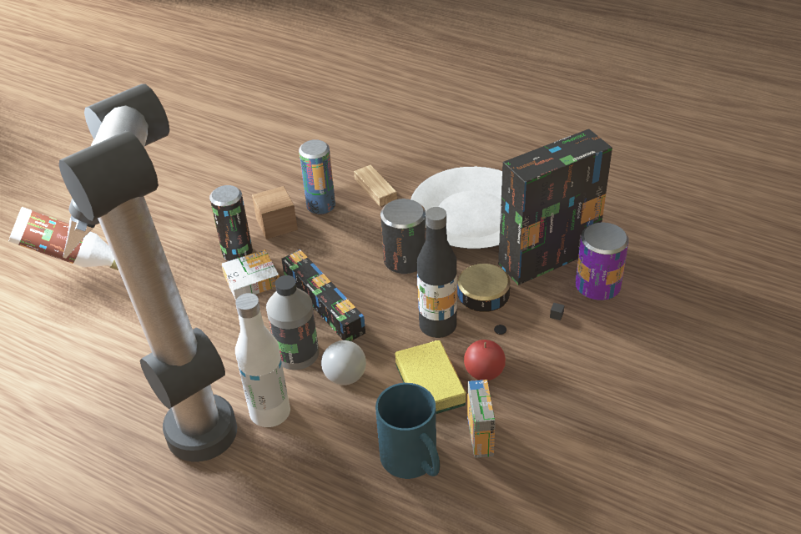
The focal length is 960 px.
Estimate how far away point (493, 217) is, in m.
1.717
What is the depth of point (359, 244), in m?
1.684
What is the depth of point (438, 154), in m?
1.864
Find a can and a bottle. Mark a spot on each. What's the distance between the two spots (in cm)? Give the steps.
Can: at (231, 222), depth ≈ 159.6 cm
Bottle: at (55, 240), depth ≈ 147.4 cm
Gap in the image plane ≈ 25.0 cm
Depth gap = 159.6 - 147.4 = 12.2 cm
Total distance = √(gap in the image plane² + depth gap²) = √(25.0² + 12.2²) = 27.8 cm
